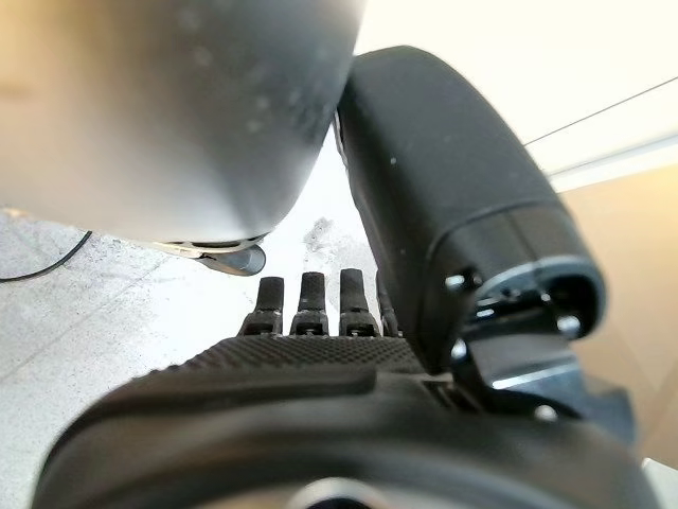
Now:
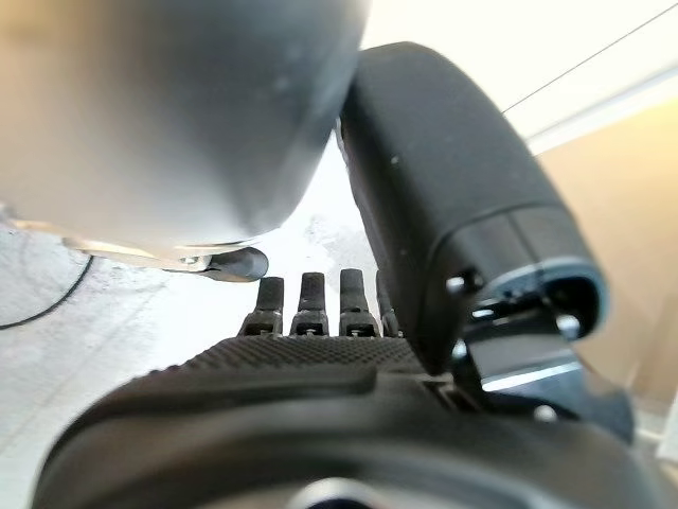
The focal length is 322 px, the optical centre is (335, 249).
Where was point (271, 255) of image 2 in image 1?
[268, 252]
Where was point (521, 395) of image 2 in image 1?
moved
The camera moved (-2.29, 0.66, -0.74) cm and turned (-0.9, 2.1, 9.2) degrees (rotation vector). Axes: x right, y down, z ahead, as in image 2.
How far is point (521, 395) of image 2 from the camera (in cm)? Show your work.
Same point in image 1: it moved, so can't triangulate
Depth by eye ~ 4.8 cm
